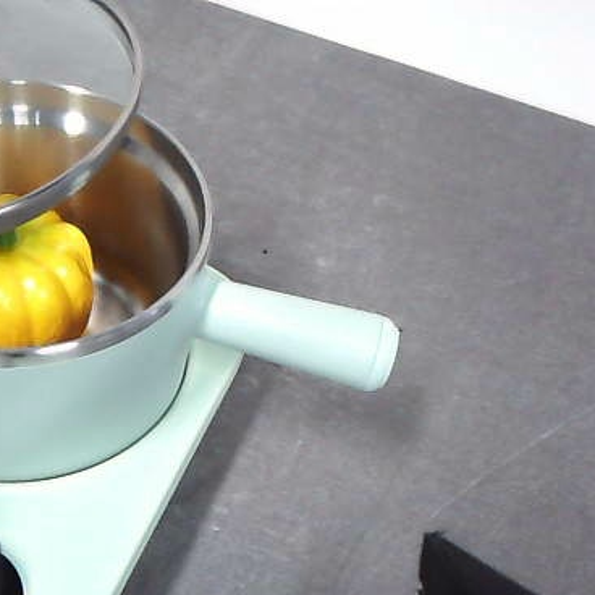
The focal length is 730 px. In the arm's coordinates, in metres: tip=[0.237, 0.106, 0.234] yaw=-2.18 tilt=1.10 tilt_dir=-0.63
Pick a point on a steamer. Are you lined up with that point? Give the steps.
Steamer: at (26, 380)
Spot straight below the gripper: below the picture
Offset right in the picture: about -0.059 m
Offset up in the picture: about 0.107 m
Picture right, in the arm's axes = (cos(yaw), sin(yaw)) = (cos(-2.18), sin(-2.18)) = (-0.572, -0.820)
Picture up, in the arm's axes = (-sin(yaw), cos(yaw)) = (0.820, -0.572)
Move = offset right * picture right + offset up * picture up = -0.059 * (-0.572, -0.820) + 0.107 * (0.820, -0.572) = (0.121, -0.013) m
Target = tip + move = (0.237, 0.106) + (0.121, -0.013) = (0.358, 0.093) m
Distance to move = sqrt(0.121^2 + (-0.013)^2) = 0.122 m
Lined up (within 0.02 m)? 0.122 >= 0.02, so no
